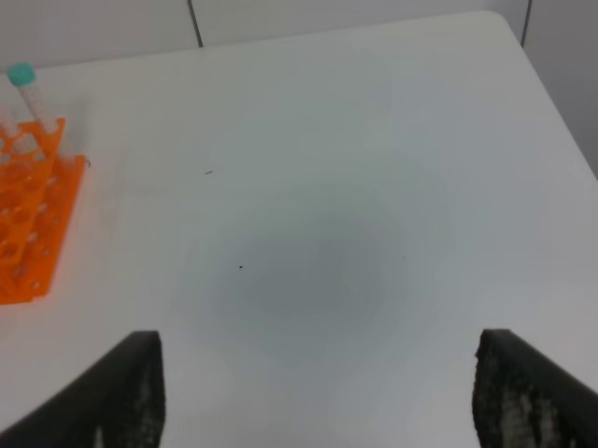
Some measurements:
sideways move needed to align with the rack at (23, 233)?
For the rack at (23, 233): 21.7 centimeters left.

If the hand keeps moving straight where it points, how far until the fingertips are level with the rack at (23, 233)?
Still 31.1 centimeters.

